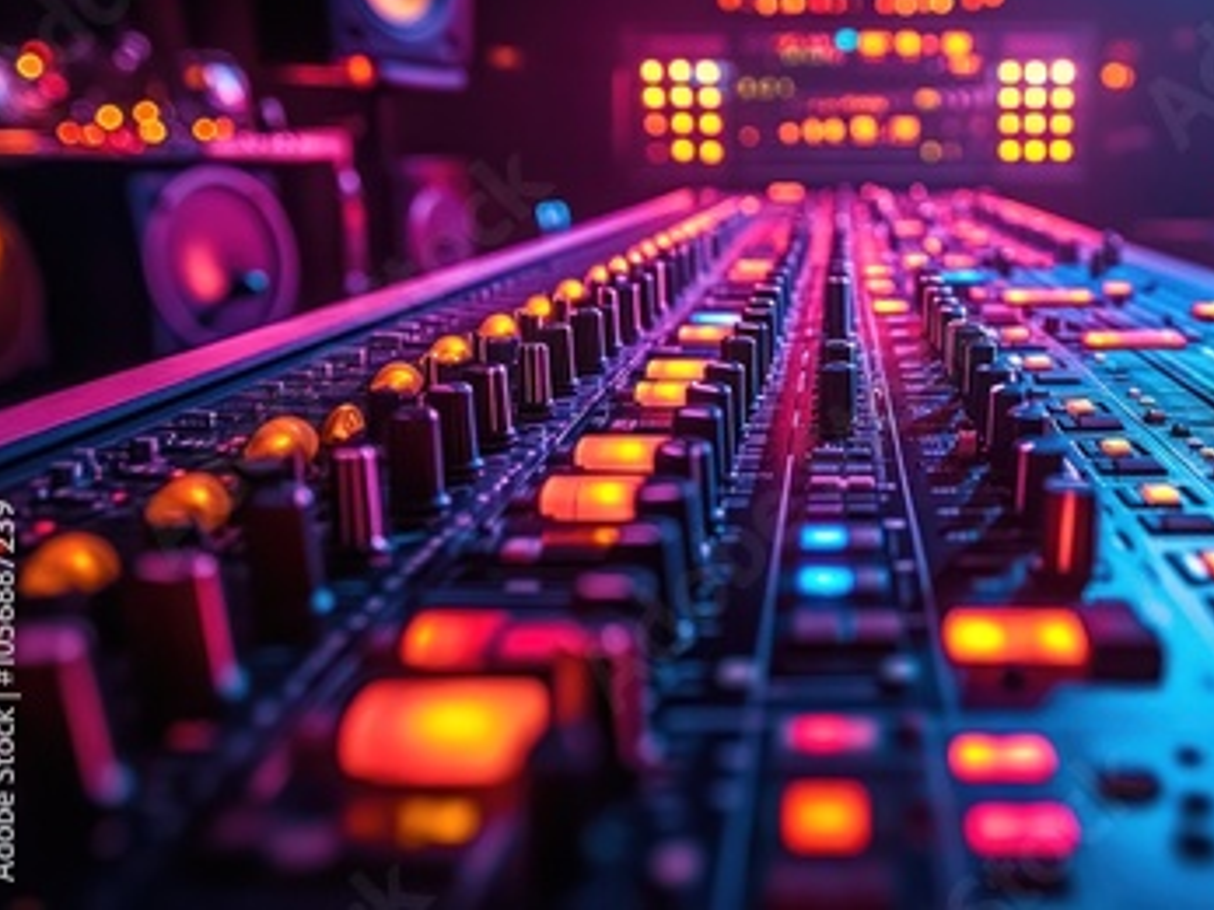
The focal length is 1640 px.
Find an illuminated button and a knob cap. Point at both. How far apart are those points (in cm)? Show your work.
Illuminated button: pixel (442, 733), depth ≈ 17.0 cm
Knob cap: pixel (180, 635), depth ≈ 17.5 cm
Offset in the image plane ≈ 3.0 cm
Depth offset = 17.5 - 17.0 = 0.5 cm
Distance = sqrt(offset in the image plane^2 + depth offset^2) = sqrt(3.0^2 + 0.5^2) = 3.0 cm
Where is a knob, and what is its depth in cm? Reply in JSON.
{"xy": [64, 719], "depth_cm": 15.9}
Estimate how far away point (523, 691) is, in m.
0.170
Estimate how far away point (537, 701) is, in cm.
16.9
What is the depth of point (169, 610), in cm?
17.3
